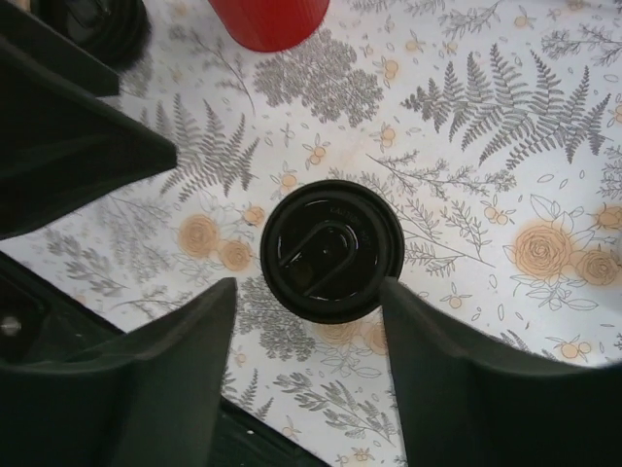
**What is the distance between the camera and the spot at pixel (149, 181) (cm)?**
roughly 36.7 cm

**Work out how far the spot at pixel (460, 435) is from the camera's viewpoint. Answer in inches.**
roughly 2.8 in

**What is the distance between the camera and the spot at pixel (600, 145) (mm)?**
roughly 293 mm

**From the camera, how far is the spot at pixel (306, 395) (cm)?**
roughly 32.3 cm

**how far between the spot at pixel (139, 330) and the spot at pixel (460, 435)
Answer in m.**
roughly 0.075 m

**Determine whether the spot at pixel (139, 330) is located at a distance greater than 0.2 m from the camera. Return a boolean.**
false

